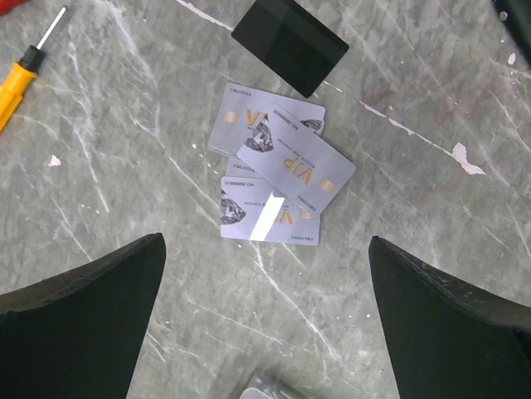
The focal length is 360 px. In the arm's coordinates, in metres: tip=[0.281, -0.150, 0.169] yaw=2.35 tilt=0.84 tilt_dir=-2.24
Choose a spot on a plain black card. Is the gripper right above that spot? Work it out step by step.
Plain black card: at (280, 32)
Going straight down, the gripper lands at: (298, 213)
Gap right in the picture ≈ -0.016 m
Gap up in the picture ≈ 0.148 m
Picture right, in the arm's axes = (cos(yaw), sin(yaw)) = (cos(2.35), sin(2.35)) = (-0.703, 0.711)
Picture up, in the arm's axes = (-sin(yaw), cos(yaw)) = (-0.711, -0.703)
Move = gap right × picture right + gap up × picture up = -0.016 × (-0.703, 0.711) + 0.148 × (-0.711, -0.703) = (-0.094, -0.115) m
New position = tip + move = (0.281, -0.150) + (-0.094, -0.115) = (0.187, -0.265) m
Length of the move = √((-0.094)² + (-0.115)²) = 0.149 m
Lined up (within 0.02 m)? 0.149 ≥ 0.02, so no
